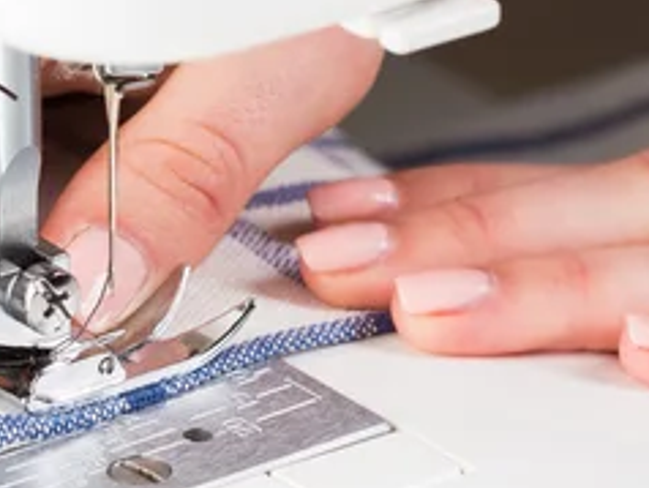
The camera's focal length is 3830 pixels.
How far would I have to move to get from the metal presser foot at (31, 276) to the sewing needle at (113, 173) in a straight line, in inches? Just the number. 0.8
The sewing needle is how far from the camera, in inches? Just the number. 22.7
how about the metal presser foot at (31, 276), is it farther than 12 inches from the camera Yep
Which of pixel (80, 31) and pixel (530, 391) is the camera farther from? pixel (530, 391)
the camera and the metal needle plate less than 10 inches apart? Nope
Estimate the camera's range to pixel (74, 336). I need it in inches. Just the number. 23.3
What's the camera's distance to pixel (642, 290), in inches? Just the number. 25.2
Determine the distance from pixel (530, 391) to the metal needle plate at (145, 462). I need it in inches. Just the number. 2.8
